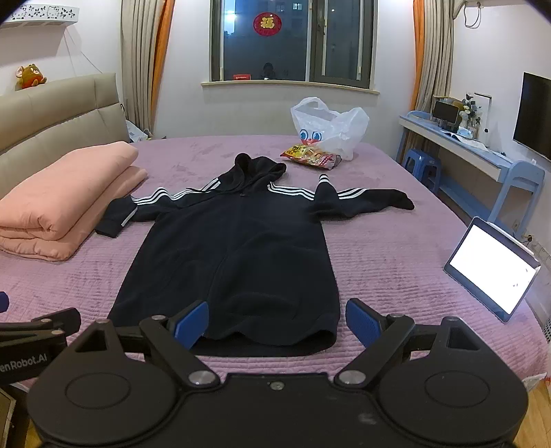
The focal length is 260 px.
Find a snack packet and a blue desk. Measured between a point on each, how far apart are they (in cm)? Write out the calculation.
Snack packet: pixel (311, 156), depth: about 113.3 cm
Blue desk: pixel (475, 151), depth: about 118.3 cm
Gap across the image: about 110.1 cm
Depth gap = 118.3 - 113.3 = 5.0 cm
Straight-line distance = sqrt(gap across the image^2 + depth gap^2) = sqrt(110.1^2 + 5.0^2) = 110.2 cm
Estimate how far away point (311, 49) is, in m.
1.891
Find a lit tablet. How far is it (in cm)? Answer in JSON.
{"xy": [492, 268], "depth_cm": 48.3}
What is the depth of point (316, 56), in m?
1.934
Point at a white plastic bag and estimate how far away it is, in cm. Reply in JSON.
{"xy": [328, 127], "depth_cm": 132.9}
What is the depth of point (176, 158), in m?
1.247
